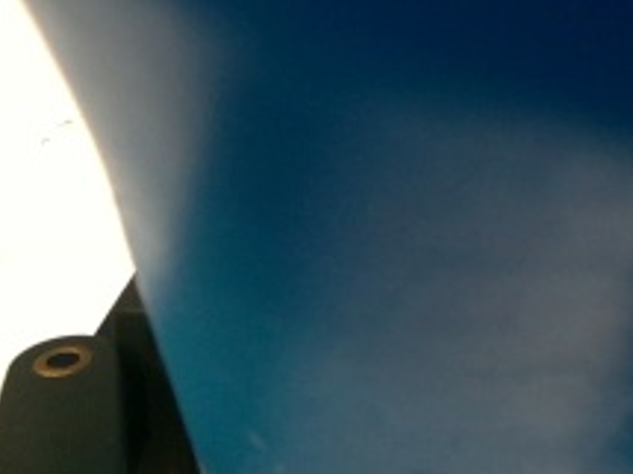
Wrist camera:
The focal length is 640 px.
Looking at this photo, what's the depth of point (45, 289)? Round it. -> around 20 centimetres
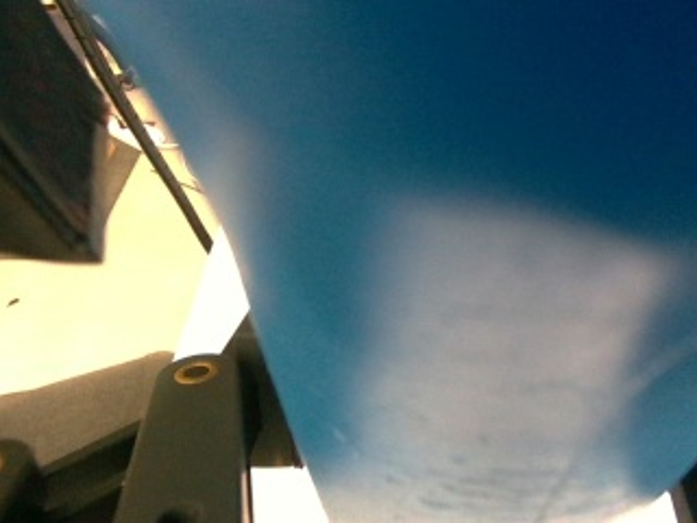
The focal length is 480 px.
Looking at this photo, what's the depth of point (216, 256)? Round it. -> around 39 centimetres
